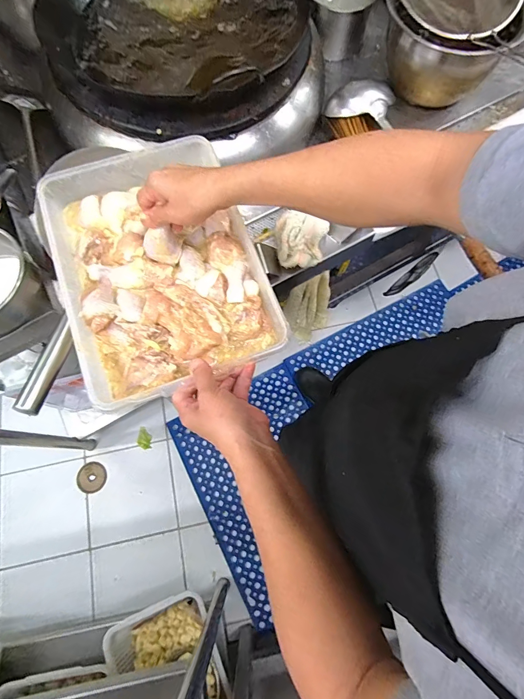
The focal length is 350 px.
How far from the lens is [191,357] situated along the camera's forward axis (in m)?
0.485

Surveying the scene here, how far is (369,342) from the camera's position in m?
1.386

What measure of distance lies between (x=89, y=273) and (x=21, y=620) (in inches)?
50.34

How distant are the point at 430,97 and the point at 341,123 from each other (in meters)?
0.215

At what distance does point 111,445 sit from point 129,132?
3.447 feet

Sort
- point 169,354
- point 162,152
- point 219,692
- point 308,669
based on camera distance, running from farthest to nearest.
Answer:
point 219,692, point 162,152, point 169,354, point 308,669

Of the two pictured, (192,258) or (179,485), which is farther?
(179,485)

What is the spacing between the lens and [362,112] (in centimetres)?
66.8

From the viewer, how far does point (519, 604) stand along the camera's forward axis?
0.516 feet

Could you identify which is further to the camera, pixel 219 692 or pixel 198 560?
pixel 198 560

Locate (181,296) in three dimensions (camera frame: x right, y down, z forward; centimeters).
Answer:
(-11.1, -7.3, 48.9)

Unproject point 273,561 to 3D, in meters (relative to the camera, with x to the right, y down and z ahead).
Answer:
(0.010, 0.192, 0.323)

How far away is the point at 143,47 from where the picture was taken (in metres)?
0.610

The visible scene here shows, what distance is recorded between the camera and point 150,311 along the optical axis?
47.8cm

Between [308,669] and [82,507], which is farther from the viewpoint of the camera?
[82,507]

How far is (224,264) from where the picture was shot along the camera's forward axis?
50.5cm

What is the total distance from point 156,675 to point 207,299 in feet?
2.438

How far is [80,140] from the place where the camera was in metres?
0.631

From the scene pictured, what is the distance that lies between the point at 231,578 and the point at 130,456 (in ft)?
1.738

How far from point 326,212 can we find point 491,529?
0.317m

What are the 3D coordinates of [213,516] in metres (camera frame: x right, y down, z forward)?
(-0.167, 0.568, 1.213)

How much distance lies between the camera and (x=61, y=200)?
1.738 ft

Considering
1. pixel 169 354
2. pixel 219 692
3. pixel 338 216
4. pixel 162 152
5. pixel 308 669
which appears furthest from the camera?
pixel 219 692
